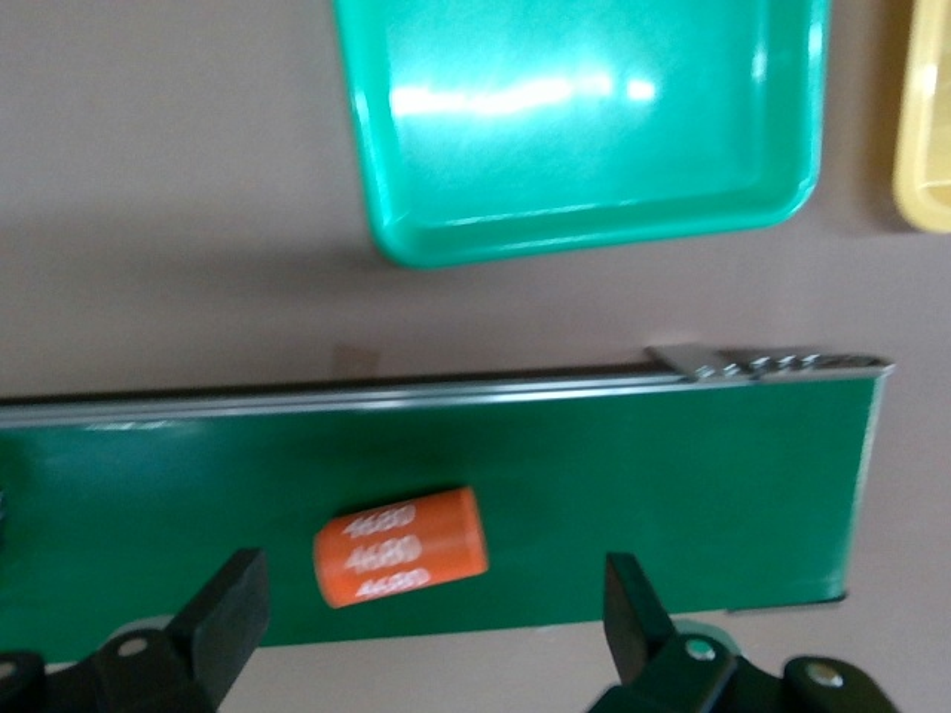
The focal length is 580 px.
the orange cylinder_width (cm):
4.6
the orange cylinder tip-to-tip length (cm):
8.8
